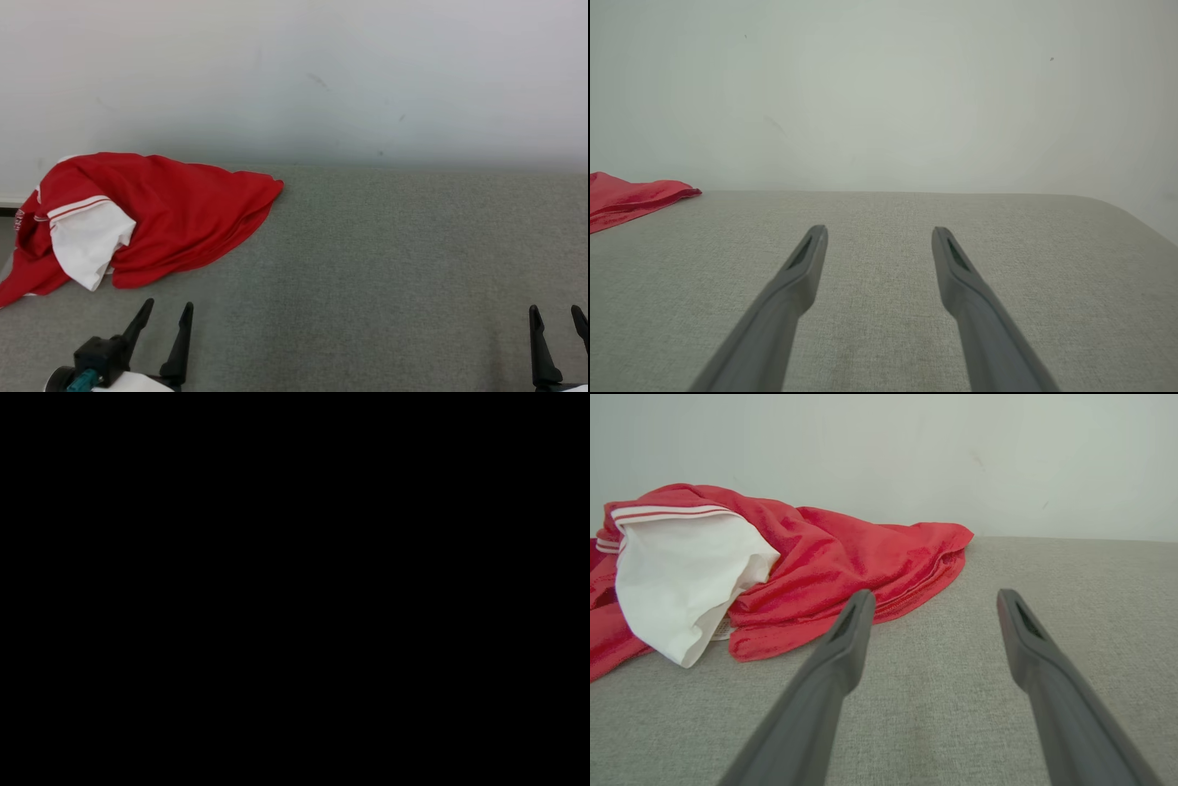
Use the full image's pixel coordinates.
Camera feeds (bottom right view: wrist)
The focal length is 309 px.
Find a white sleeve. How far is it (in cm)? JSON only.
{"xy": [679, 579], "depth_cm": 22.7}
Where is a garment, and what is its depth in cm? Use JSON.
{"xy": [840, 555], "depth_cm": 27.1}
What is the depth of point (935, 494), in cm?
58.3
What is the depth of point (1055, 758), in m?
0.062
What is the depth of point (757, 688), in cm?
20.2
